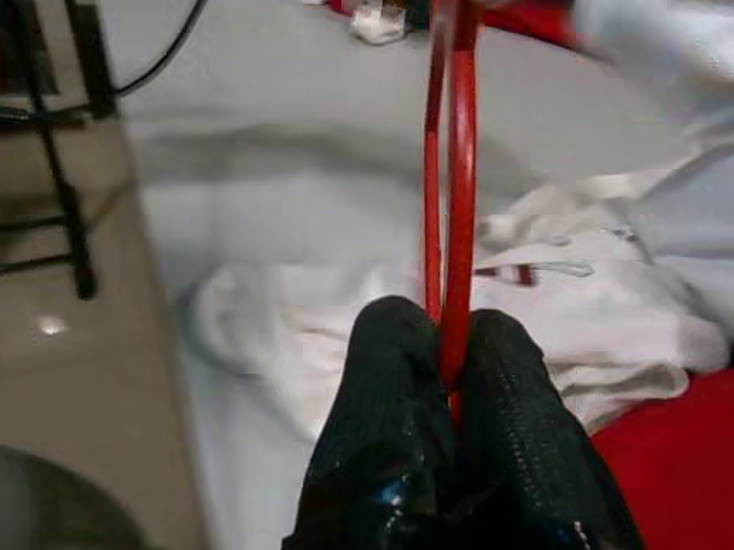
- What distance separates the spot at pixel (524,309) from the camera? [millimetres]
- About 258 mm.
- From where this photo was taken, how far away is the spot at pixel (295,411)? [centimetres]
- About 23.9 cm.
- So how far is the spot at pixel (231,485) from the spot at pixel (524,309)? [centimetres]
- About 14.5 cm.
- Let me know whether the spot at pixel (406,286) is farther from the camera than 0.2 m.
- Yes.
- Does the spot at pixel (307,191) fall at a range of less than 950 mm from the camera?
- Yes.
